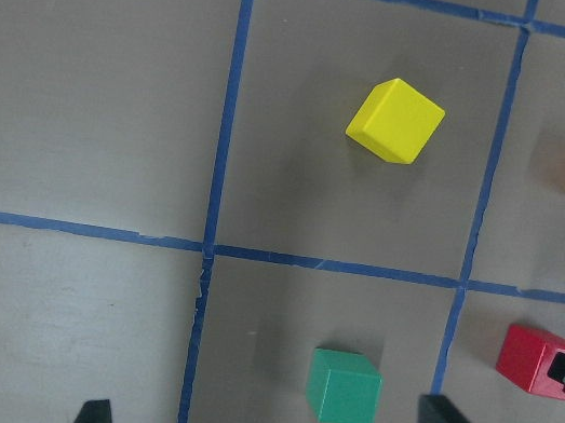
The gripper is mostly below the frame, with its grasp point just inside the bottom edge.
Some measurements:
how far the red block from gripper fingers 393 mm
